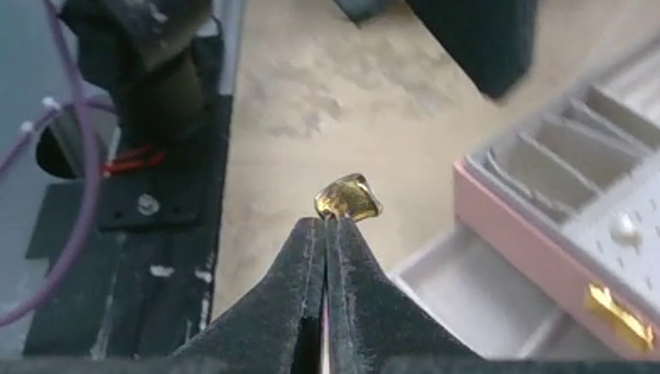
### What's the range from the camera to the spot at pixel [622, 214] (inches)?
About 14 inches.

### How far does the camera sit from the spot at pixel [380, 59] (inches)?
About 23 inches.

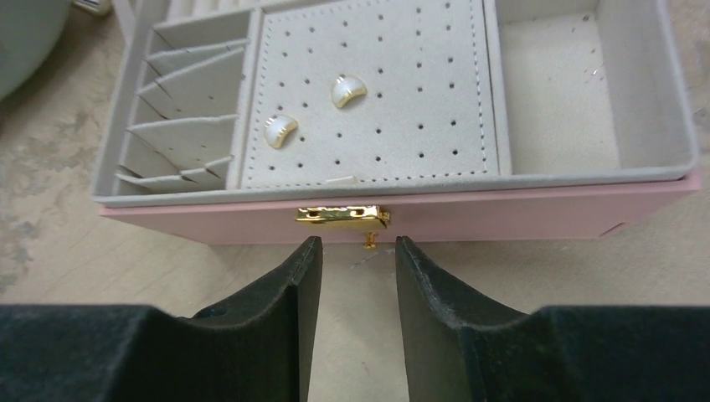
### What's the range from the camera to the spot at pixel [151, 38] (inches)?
About 7 inches.

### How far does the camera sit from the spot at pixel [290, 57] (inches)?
About 6 inches.

